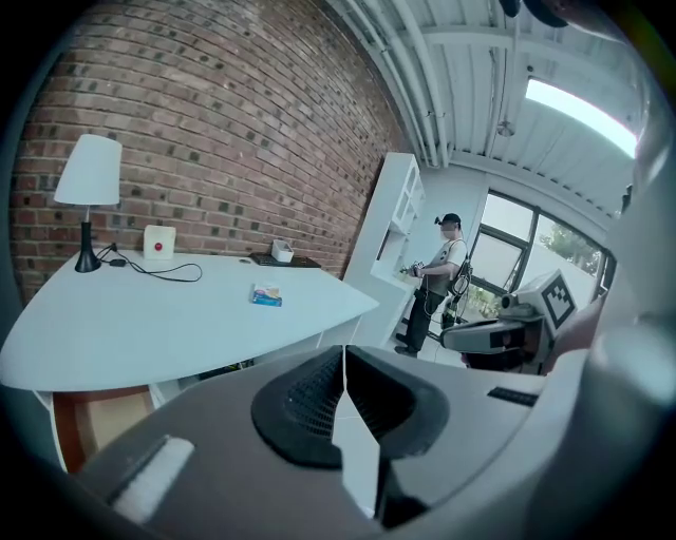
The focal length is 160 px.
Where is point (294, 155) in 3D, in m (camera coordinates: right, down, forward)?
(-0.257, -0.621, 0.756)

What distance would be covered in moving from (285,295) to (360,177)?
119.3 centimetres

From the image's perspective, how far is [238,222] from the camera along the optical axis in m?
0.687

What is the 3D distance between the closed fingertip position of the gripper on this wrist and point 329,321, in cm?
39.5

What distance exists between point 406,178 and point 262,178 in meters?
1.150

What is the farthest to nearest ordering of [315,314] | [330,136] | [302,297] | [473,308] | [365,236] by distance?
[473,308]
[365,236]
[330,136]
[302,297]
[315,314]

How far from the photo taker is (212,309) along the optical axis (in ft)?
1.085

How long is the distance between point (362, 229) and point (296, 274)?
34.12 inches

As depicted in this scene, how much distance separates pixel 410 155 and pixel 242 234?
148.3 centimetres

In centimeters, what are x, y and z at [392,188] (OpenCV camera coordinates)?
(45.7, -70.4, 128.9)

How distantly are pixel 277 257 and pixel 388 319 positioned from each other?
102.2 cm

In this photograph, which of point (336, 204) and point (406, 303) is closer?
point (336, 204)

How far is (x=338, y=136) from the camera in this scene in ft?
2.974

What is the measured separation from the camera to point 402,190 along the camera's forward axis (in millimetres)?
1260

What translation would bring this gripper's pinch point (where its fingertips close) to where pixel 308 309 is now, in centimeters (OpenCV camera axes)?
(-11.3, 8.6, 40.2)

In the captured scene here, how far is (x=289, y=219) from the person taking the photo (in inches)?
36.21

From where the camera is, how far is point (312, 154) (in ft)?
2.734

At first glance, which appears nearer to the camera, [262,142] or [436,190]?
[262,142]

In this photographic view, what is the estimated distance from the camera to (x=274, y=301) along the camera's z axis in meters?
0.455

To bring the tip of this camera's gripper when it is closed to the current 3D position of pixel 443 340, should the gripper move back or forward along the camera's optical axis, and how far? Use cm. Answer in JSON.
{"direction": "forward", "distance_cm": 6.7}

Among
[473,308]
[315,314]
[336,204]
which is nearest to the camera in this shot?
[315,314]

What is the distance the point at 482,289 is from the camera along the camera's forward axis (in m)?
1.974

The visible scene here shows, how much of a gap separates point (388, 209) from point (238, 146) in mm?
1168

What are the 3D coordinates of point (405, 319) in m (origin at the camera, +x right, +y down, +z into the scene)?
(1.001, 0.805, 2.314)

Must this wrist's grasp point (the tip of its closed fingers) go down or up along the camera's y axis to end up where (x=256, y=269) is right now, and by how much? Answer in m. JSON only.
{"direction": "up", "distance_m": 0.044}

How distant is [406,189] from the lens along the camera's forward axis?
1313 millimetres

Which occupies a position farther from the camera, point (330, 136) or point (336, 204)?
point (336, 204)
